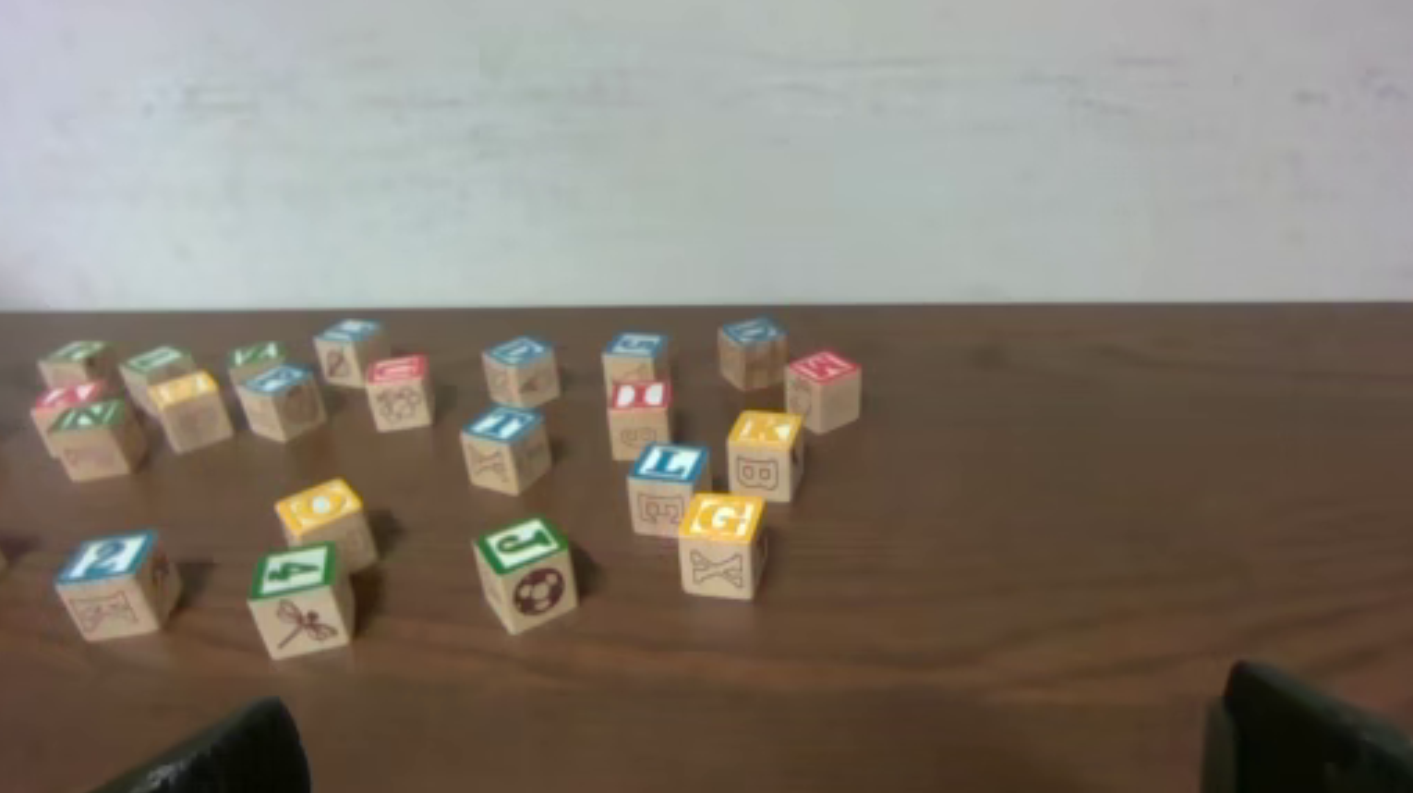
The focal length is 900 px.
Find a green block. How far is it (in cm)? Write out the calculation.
Position in the image: (533, 539)
Edges: (485, 558), (557, 531)
Apparent span = √((557 - 485)² + (558 - 531)²) = 77 px
True span ≈ 2.9 cm
Distance = focal length × true span / apparent span = 900 × 2.9 / 77 = 33.9 cm
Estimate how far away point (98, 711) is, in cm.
32.5
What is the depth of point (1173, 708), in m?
0.305
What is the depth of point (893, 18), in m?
0.523
